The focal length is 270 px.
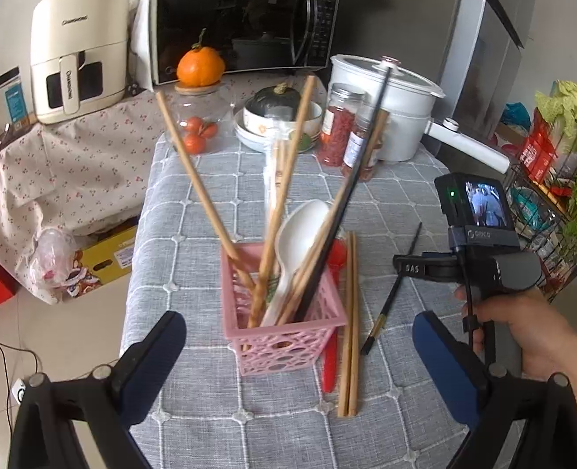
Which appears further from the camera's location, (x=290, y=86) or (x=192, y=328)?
(x=290, y=86)

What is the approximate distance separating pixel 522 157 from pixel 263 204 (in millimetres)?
561

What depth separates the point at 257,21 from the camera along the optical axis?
0.443m

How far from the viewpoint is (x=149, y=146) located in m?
0.530

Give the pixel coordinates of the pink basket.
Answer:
(284,339)

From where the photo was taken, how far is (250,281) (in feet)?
0.658

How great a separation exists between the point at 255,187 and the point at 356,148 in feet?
0.563

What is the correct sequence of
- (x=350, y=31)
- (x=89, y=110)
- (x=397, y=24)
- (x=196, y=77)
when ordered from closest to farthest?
(x=196, y=77) < (x=89, y=110) < (x=397, y=24) < (x=350, y=31)

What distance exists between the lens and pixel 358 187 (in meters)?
0.440

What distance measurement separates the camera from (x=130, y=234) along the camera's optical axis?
0.563 meters

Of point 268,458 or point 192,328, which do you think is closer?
point 268,458

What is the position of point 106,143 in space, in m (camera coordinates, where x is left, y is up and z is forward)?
(0.386, 0.194, 0.455)

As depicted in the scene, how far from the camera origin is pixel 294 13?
46.4cm

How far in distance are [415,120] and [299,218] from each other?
1.284ft

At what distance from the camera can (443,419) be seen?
18.5 centimetres

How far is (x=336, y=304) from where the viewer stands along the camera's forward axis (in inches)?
6.62

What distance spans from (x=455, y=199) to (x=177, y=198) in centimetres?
34.7

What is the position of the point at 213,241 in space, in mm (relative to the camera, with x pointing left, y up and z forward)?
(92, -8, 322)
